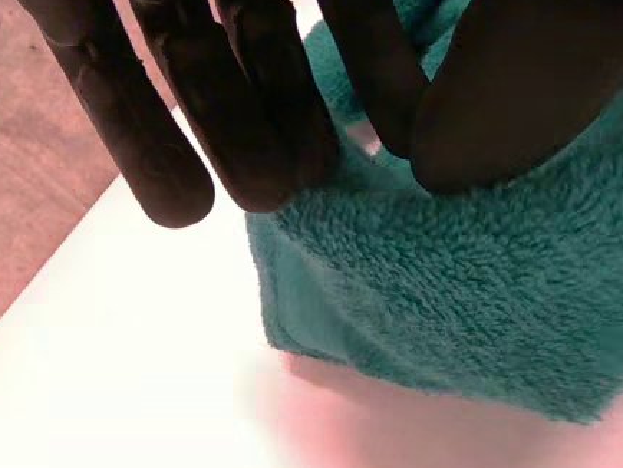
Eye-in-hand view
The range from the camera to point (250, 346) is thirteen inches.
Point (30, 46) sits twenty-three inches from the camera.
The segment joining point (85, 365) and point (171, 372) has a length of four inches.
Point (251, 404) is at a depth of twelve inches.
